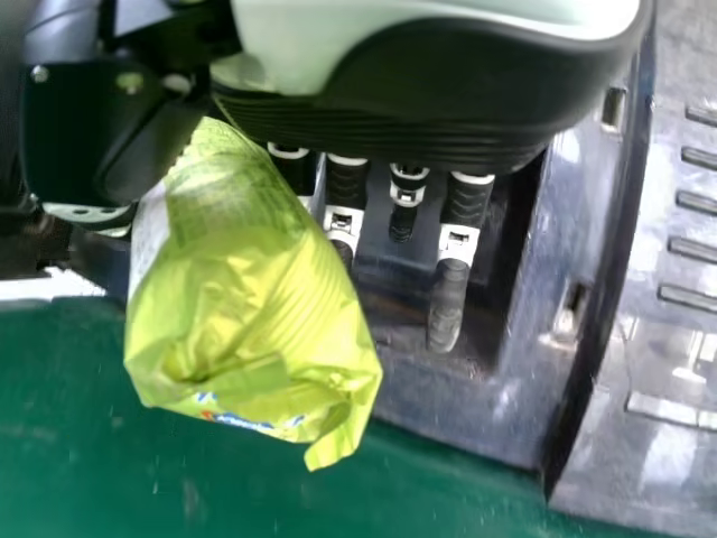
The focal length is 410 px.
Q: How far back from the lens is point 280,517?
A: I'd say 0.124 m.
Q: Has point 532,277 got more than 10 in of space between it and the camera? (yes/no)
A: No
